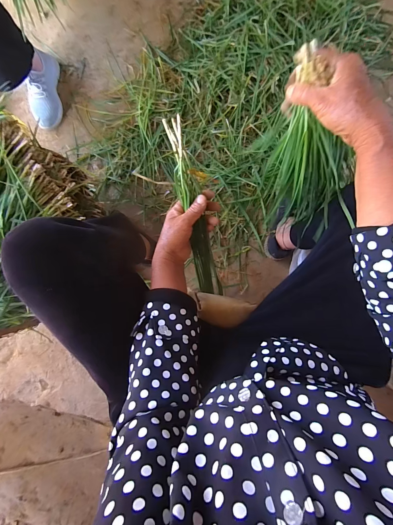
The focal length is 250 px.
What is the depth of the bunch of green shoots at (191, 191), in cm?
46.2
